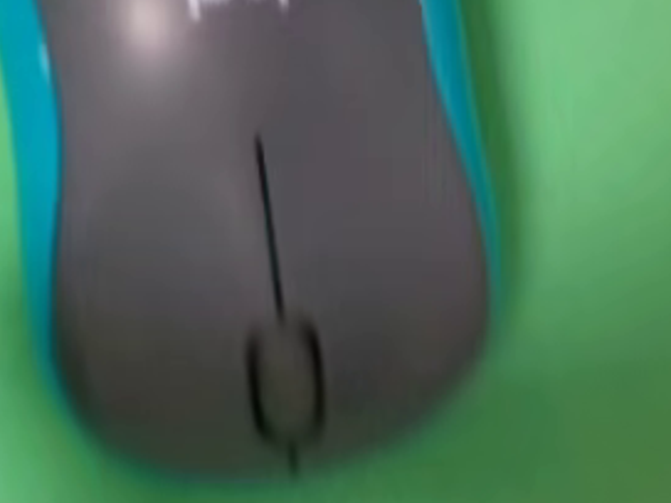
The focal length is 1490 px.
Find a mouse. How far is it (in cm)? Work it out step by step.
Pixel: (257, 114)
Edges: (8, 117), (468, 51)
Size in the image = sqrt((468 - 8)**2 + (117 - 51)**2) = 465 px
Actual size ~ 5.3 cm
Distance = focal length * actual size / size in the image = 1490 * 5.3 / 465 = 17.0 cm
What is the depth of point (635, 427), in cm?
20.6
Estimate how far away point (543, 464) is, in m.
0.206
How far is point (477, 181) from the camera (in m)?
0.174
